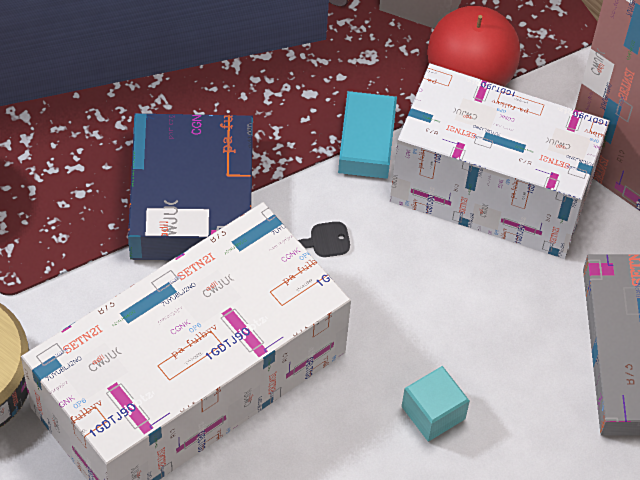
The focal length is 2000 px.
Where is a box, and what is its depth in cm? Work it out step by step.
Pixel: (496, 160)
Edge pixels: (402, 129), (588, 190)
Apparent size = √((588 - 402)² + (190 - 129)²) = 196 px
Real size ≈ 11.8 cm
Depth = focal length × real size / apparent size = 2000 × 11.8 / 196 = 120.4 cm
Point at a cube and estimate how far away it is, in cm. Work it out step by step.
Pixel: (435, 403)
Edge pixels: (412, 420), (457, 386)
Apparent size = √((457 - 412)² + (420 - 386)²) = 56 px
Real size ≈ 3.4 cm
Depth = focal length × real size / apparent size = 2000 × 3.4 / 56 = 121.4 cm
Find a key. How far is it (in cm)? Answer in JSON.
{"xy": [328, 239], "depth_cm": 124.7}
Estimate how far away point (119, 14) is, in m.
1.243
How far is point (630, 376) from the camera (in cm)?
118.8
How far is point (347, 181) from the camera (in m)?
1.274
